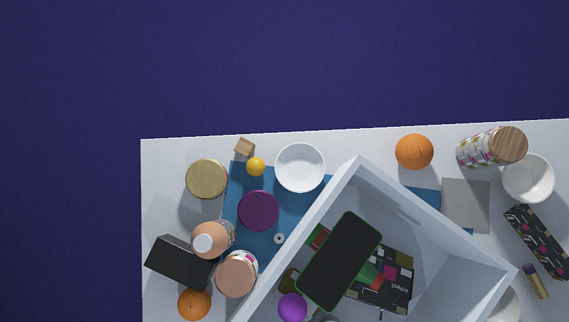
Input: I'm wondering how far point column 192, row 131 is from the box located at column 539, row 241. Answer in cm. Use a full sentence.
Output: The 3D distance between the box located at column 539, row 241 and point column 192, row 131 comes to 127.4 cm.
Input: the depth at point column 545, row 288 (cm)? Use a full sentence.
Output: Along the camera's viewing axis, point column 545, row 288 is 82.4 cm out.
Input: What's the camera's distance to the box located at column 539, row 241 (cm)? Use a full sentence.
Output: The distance from the camera to the box located at column 539, row 241 comes out to 79.5 cm.
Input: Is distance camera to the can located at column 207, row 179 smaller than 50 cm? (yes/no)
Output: no
